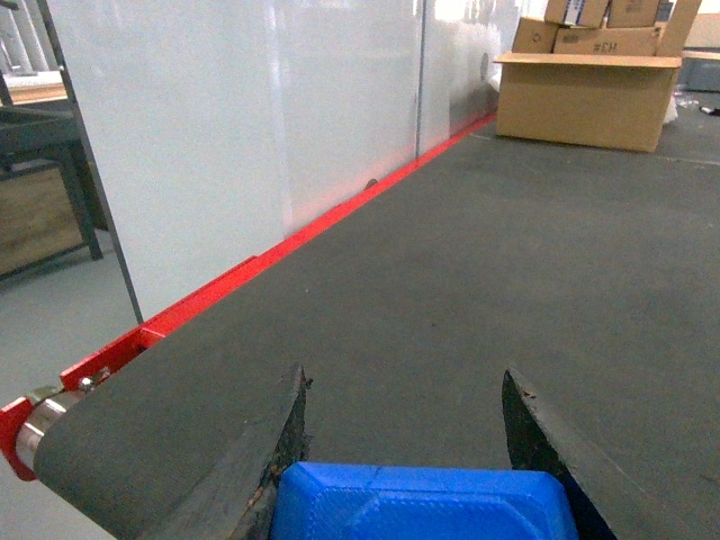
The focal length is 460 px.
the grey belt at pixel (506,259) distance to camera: 69 centimeters.
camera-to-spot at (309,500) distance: 6 centimeters.
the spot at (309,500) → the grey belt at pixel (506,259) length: 67 centimeters.
